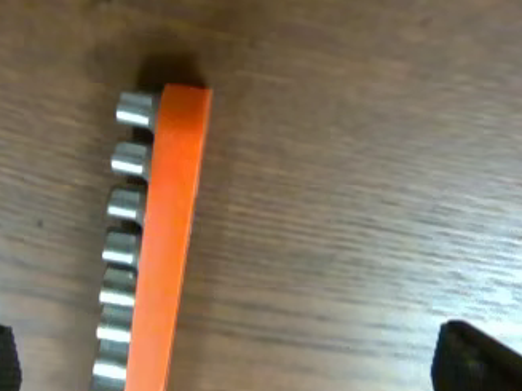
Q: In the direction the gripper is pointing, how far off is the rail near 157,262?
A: 1.2in.
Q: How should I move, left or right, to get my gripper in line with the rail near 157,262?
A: Left.
